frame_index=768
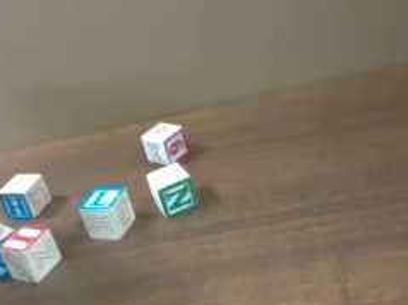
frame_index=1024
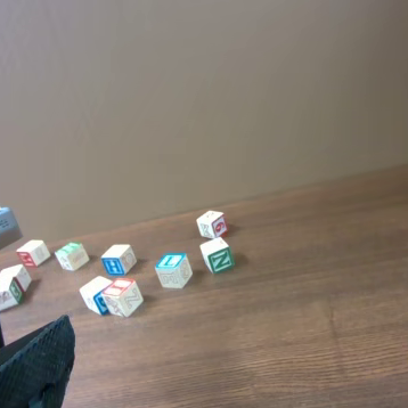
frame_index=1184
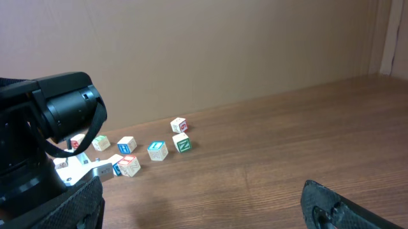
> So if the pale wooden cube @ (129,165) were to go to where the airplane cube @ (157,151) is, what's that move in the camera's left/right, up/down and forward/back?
Right by 0.051 m, up by 0.024 m, forward by 0.024 m.
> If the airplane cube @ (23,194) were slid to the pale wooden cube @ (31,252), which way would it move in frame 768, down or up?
Down.
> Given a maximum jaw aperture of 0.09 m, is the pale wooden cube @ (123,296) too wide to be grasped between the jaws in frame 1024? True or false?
False.
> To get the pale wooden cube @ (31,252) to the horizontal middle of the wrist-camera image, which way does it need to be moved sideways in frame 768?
Right.
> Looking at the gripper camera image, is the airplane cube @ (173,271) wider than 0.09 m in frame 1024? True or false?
False.
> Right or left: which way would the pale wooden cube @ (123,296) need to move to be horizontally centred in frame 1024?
Right.
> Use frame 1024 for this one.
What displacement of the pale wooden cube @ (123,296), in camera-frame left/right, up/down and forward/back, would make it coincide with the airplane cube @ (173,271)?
Right by 0.051 m, up by 0.024 m, forward by 0.024 m.
